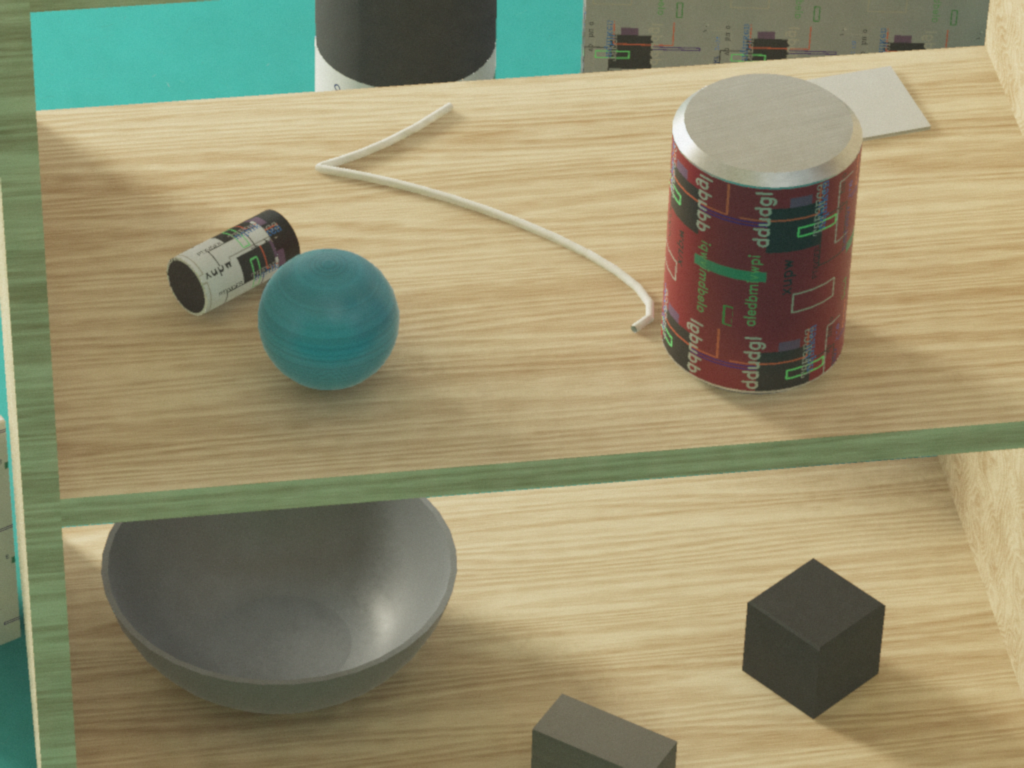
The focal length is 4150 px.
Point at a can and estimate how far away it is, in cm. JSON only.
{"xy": [760, 232], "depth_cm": 159.9}
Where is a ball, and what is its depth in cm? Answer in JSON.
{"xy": [328, 319], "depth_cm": 161.4}
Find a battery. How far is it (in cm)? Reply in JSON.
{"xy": [232, 262], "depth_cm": 167.8}
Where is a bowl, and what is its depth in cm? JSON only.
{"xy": [282, 598], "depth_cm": 190.6}
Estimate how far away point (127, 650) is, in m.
1.882
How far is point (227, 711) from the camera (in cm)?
185.3
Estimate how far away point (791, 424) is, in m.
1.642
